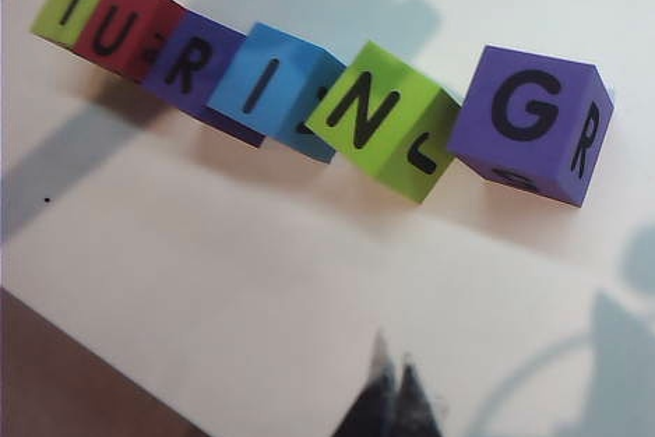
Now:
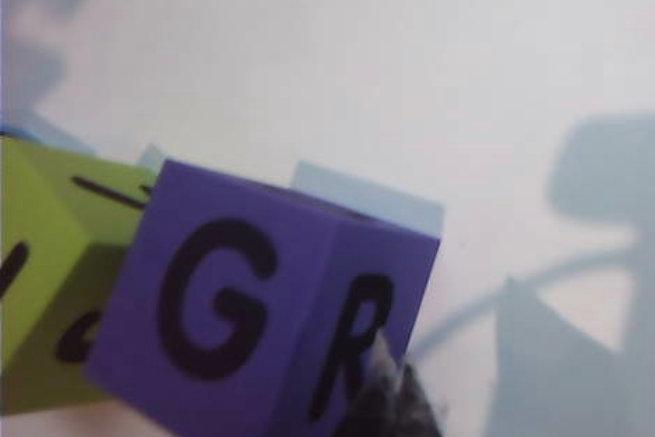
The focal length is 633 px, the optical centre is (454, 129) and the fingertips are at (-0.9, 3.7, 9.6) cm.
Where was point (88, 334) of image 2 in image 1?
[420, 148]
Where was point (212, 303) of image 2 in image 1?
[526, 107]
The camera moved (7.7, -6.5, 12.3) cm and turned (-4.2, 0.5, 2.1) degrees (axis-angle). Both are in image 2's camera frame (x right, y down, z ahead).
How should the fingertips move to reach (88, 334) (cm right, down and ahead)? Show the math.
In image 1: (420, 148)
Lens distortion: small
Corrected for the turn = (420, 148) rotated by (4.2, -0.5, -2.1) degrees = (414, 103)
Disparity in x = 414 − 88 = 326 px
Pixels from centre = 414 − 454 = -40 px
Depth = (focal length × move right − pixels from centre × move ahead) / disparity = (633 × 7.7 − (-40) × 12.3) / 326 = (4874.1 − (-492)) / 326 = 5366.1 / 326 = 16.5 cm
Right of the camera = (x − centre x) × depth / focal length = (88 − 454) × 16.5 / 633 = -9.5 cm
Down from the camera = (y − centre y) × depth / focal length = (334 − 129) × 16.5 / 633 = 5.3 cm
Offset = (right, down, depth) − fingertips = (-9.5, 5.3, 16.5) − (-0.9, 3.7, 9.6) = (-8.6, 1.6, 6.9) cm
Between the fingers? no
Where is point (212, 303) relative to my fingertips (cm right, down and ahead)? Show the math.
In image 1: (526, 107)
Lens distortion: small
Corrected for the turn = (526, 107) rotated by (4.2, -0.5, -2.1) degrees = (519, 58)
Disparity in x = 519 − 212 = 307 px
Pixels from centre = 519 − 454 = 65 px
Depth = (focal length × move right − pixels from centre × move ahead) / disparity = (633 × 7.7 − 65 × 12.3) / 307 = (4874.1 − 799.5) / 307 = 4074.6 / 307 = 13.3 cm
Right of the camera = (x − centre x) × depth / focal length = (212 − 454) × 13.3 / 633 = -5.1 cm
Down from the camera = (y − centre y) × depth / focal length = (303 − 129) × 13.3 / 633 = 3.7 cm
Offset = (right, down, depth) − fingertips = (-5.1, 3.7, 13.3) − (-0.9, 3.7, 9.6) = (-4.2, 0.0, 3.7) cm
Between the fingers? no
